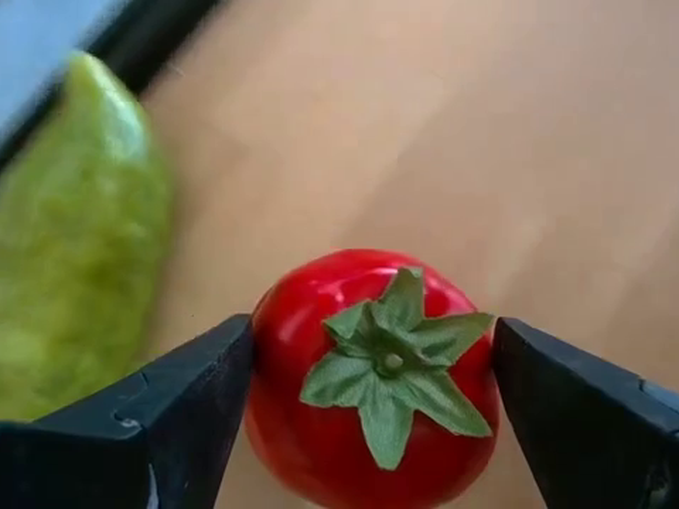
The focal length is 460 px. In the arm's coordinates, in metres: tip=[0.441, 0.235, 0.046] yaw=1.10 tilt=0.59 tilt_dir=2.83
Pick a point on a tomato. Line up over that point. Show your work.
Tomato: at (367, 375)
Going straight down, the gripper lands at: (375, 338)
Offset right in the picture ≈ -0.001 m
Offset up in the picture ≈ -0.009 m
Picture right, in the arm's axes = (cos(yaw), sin(yaw)) = (cos(1.10), sin(1.10)) = (0.454, 0.891)
Picture up, in the arm's axes = (-sin(yaw), cos(yaw)) = (-0.891, 0.454)
Move = offset right × picture right + offset up × picture up = -0.001 × (0.454, 0.891) + (-0.009) × (-0.891, 0.454) = (0.008, -0.005) m
New position = tip + move = (0.441, 0.235) + (0.008, -0.005) = (0.449, 0.230) m
Length of the move = √(0.008² + (-0.005)²) = 0.009 m
Already lined up (within 0.02 m)? 0.009 < 0.02, so yes
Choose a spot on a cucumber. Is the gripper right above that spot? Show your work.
Cucumber: at (47, 255)
Going straight down, the gripper lands at: (375, 338)
Offset right in the picture ≈ -0.099 m
Offset up in the picture ≈ 0.026 m
Picture right, in the arm's axes = (cos(yaw), sin(yaw)) = (cos(1.10), sin(1.10)) = (0.454, 0.891)
Picture up, in the arm's axes = (-sin(yaw), cos(yaw)) = (-0.891, 0.454)
Move = offset right × picture right + offset up × picture up = -0.099 × (0.454, 0.891) + 0.026 × (-0.891, 0.454) = (-0.068, -0.076) m
New position = tip + move = (0.441, 0.235) + (-0.068, -0.076) = (0.373, 0.159) m
Length of the move = √((-0.068)² + (-0.076)²) = 0.102 m
Lined up (within 0.02 m)? 0.102 ≥ 0.02, so no
